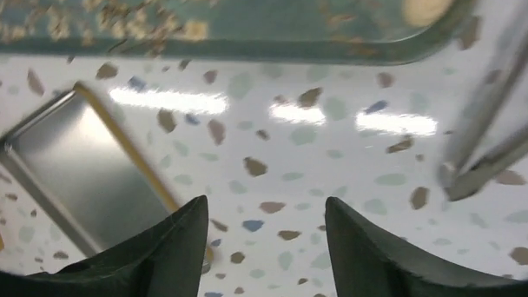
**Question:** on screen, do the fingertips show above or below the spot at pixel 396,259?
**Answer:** above

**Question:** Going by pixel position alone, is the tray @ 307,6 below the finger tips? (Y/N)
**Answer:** N

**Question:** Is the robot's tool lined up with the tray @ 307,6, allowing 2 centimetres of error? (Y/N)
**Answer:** N

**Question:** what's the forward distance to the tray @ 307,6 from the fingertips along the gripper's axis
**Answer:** 126 millimetres

